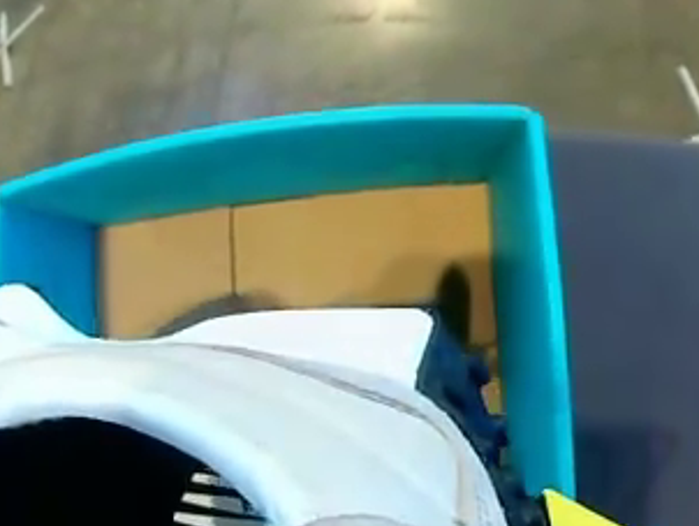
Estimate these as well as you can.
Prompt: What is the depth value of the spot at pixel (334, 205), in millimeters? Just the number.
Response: 393

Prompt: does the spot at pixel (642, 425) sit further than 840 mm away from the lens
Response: nope

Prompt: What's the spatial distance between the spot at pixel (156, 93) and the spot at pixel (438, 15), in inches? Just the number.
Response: 33.1

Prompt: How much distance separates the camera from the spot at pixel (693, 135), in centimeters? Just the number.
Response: 114.8

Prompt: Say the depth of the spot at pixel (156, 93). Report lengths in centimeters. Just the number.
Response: 131.8

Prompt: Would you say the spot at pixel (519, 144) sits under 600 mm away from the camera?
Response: yep

